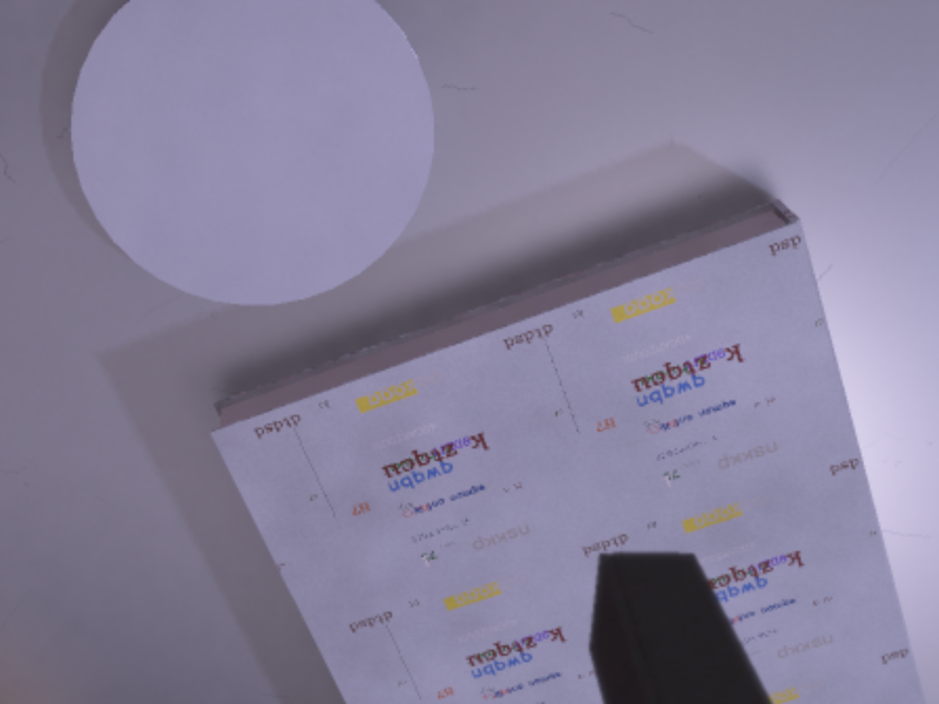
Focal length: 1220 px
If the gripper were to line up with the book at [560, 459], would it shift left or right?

right

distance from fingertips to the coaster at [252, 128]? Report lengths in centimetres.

18.2

